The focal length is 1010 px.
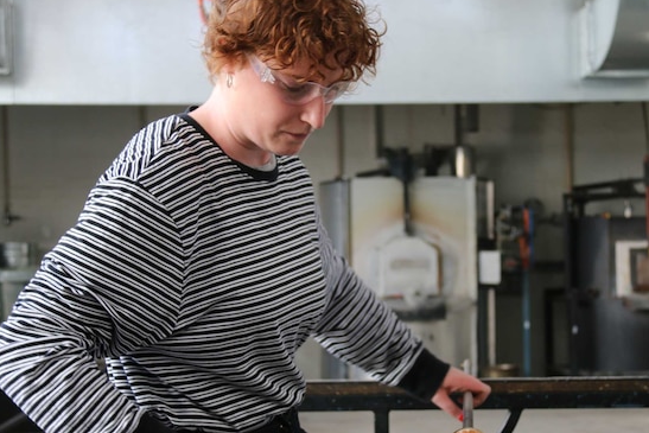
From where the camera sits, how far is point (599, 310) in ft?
22.6

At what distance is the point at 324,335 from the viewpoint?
1.79 m

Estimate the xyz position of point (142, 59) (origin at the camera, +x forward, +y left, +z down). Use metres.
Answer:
(5.92, 1.04, -0.90)

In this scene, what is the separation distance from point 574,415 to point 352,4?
5.75 m

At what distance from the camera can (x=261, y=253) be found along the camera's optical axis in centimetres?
141

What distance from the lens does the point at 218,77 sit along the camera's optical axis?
4.45ft

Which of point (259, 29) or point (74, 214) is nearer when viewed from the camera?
point (259, 29)

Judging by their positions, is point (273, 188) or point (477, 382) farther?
point (477, 382)

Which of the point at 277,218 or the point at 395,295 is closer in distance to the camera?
the point at 277,218

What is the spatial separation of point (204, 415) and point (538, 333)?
23.0 feet

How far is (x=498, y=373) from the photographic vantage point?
699 cm

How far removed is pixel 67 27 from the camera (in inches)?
233

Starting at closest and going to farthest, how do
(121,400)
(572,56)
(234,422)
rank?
(121,400) → (234,422) → (572,56)

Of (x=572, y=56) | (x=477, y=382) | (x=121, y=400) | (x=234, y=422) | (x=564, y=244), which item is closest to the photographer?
(x=121, y=400)

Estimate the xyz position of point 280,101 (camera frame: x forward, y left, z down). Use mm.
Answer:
(1280, 55, -144)

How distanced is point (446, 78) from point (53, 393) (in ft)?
16.2

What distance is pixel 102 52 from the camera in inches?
233

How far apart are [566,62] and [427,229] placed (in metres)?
1.58

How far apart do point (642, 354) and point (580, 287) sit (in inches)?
24.9

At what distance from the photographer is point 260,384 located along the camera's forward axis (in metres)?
1.44

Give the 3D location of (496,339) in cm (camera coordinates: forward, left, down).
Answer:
(814, -141, 101)

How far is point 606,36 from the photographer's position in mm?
5392

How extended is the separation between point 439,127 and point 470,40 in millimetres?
2445
